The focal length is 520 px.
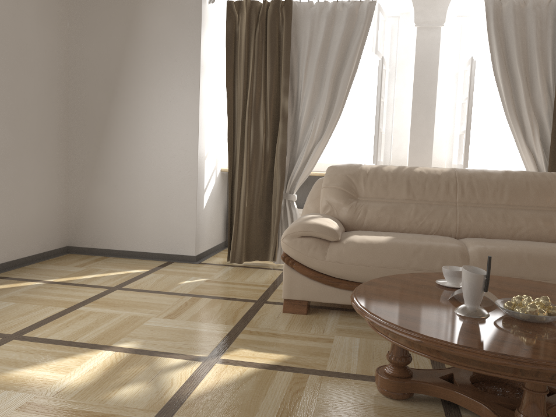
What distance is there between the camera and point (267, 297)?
3.39m

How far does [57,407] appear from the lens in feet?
5.95

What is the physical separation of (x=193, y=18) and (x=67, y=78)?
123 cm

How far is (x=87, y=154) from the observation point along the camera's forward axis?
177 inches

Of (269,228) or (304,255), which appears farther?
(269,228)

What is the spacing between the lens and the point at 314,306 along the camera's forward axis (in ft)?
10.6

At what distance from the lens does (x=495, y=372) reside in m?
1.47

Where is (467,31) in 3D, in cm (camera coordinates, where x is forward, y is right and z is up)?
(476, 174, 163)

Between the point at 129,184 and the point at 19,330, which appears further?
the point at 129,184

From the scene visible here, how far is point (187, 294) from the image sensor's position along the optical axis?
339 centimetres

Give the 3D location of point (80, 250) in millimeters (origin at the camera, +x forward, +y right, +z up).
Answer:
(4593, -1754, -371)

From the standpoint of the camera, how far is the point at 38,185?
4.18 metres

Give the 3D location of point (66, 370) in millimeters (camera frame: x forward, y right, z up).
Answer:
(2126, -870, -669)

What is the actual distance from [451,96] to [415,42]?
2.21ft

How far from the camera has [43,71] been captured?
13.6 feet

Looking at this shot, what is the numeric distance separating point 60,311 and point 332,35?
9.59ft

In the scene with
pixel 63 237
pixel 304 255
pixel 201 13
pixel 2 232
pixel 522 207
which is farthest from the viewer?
pixel 63 237

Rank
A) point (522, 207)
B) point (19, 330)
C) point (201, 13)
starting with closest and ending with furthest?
1. point (19, 330)
2. point (522, 207)
3. point (201, 13)

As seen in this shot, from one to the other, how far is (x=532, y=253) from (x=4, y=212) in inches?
140

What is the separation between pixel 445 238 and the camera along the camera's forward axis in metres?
3.06

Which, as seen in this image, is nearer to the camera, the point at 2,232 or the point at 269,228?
the point at 2,232

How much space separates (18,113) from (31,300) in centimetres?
157

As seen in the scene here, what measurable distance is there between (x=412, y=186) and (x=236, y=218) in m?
1.57
